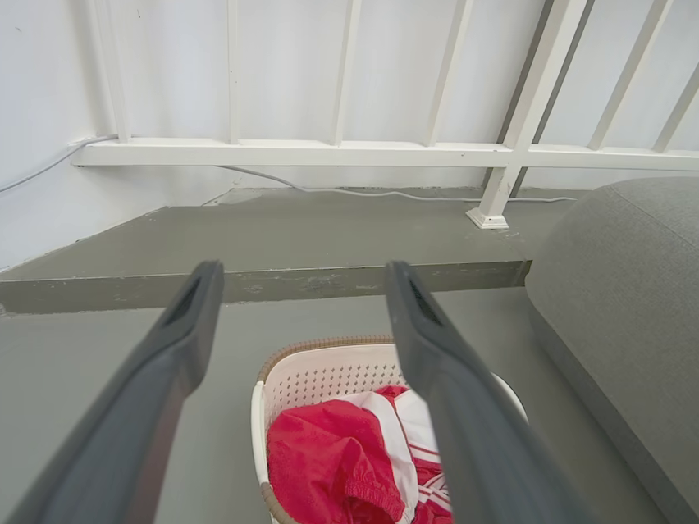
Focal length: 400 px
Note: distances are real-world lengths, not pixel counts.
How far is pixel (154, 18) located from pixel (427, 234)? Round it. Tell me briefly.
As the crow flies, pixel (154, 18) to pixel (427, 234) is 0.69 m.
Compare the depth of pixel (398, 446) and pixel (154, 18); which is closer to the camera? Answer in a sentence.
Comparing pixel (398, 446) and pixel (154, 18), the smaller distance from the camera belongs to pixel (398, 446).
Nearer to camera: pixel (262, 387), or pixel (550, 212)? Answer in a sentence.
In the depth comparison of pixel (262, 387) and pixel (550, 212), the closer one is pixel (262, 387).
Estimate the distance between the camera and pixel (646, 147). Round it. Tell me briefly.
The camera depth at pixel (646, 147) is 1.11 m.
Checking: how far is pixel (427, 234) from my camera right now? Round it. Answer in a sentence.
Relative to the camera, pixel (427, 234) sits at a depth of 0.92 m.
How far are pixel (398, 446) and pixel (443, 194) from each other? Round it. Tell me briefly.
The distance of pixel (398, 446) from pixel (443, 194) is about 0.73 m.
